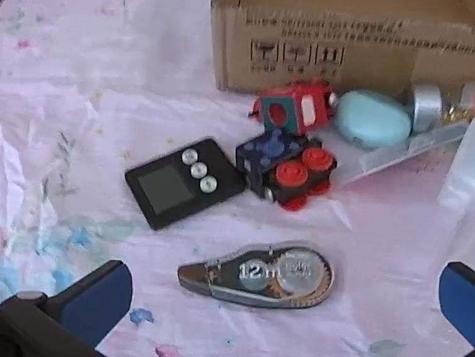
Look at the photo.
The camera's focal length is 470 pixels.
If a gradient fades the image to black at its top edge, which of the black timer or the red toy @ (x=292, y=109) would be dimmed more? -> The red toy.
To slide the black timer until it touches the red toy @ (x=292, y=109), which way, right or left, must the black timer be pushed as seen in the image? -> Right.
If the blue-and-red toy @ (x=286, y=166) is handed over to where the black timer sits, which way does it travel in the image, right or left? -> Left.
